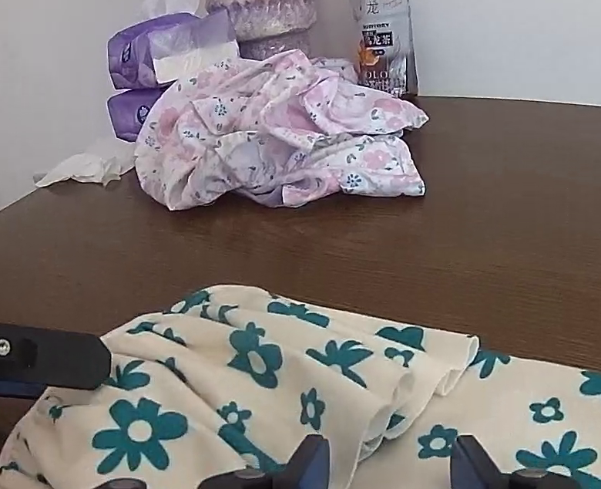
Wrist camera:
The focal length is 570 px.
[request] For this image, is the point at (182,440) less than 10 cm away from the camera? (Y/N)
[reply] N
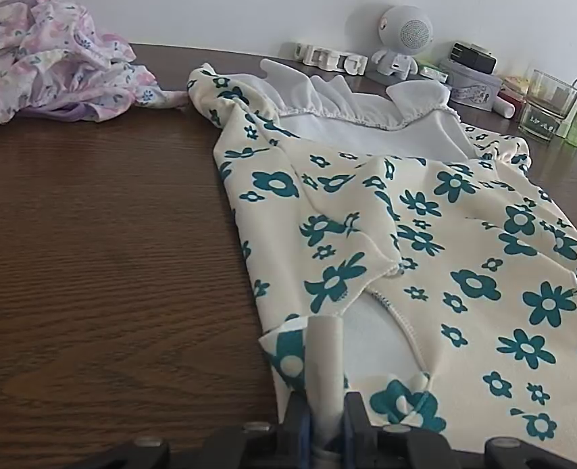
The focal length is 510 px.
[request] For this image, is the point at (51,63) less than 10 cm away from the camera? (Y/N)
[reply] N
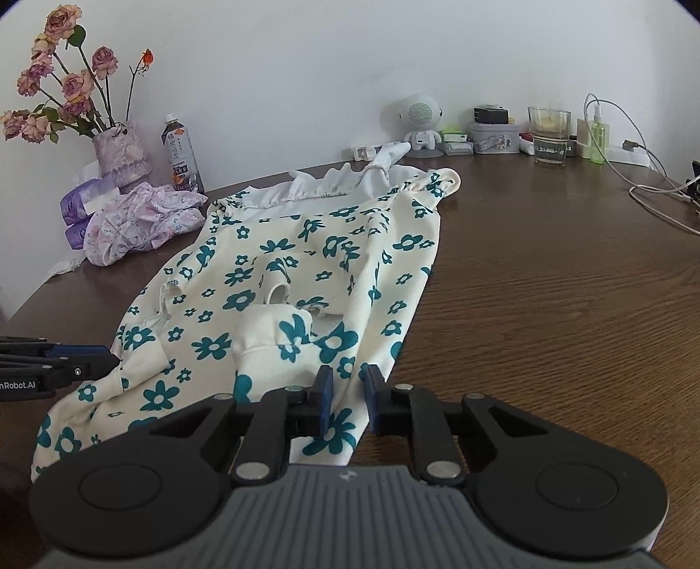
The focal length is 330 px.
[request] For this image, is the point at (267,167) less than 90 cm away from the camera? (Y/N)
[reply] Y
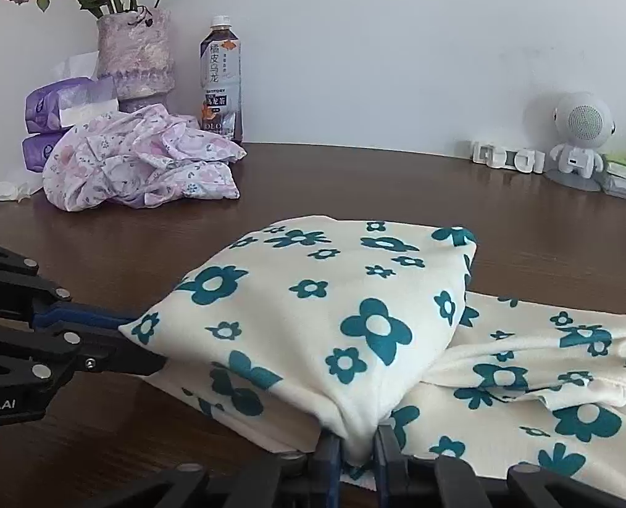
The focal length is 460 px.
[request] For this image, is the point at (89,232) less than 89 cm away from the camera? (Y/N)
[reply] Y
